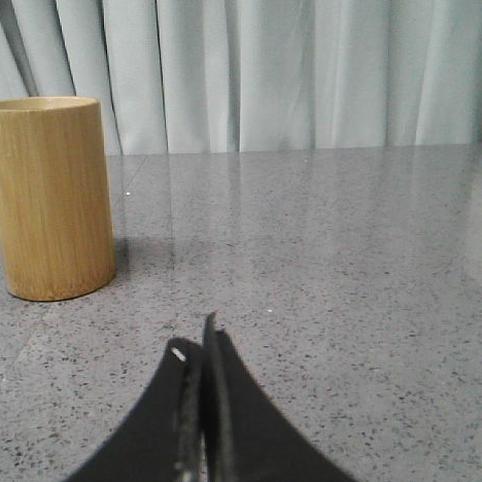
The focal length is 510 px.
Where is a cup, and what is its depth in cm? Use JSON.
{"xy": [41, 141], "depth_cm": 30.8}
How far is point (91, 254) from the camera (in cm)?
35.1
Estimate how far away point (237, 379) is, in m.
0.09
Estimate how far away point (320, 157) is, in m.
0.71
